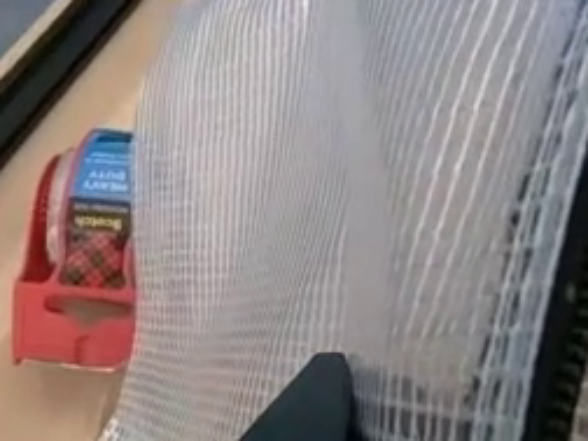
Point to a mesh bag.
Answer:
[460, 190]

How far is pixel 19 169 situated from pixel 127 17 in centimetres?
11.6

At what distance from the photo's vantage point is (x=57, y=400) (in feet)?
0.982

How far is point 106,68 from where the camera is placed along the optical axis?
401 millimetres

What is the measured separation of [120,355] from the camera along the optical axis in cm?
27.9

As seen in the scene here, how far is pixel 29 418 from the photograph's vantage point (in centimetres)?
29.4

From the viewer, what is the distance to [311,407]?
8.6 cm

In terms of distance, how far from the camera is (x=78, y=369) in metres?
0.307

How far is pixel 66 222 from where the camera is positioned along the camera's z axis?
0.922 ft

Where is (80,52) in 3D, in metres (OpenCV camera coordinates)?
(-0.112, -0.087, 0.398)

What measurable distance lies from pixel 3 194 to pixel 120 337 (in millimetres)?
116

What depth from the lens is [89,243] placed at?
11.00 inches

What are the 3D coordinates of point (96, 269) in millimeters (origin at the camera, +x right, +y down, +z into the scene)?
(-73, 18, 279)

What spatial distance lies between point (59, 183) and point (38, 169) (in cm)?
7.9

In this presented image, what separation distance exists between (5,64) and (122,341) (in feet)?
0.604
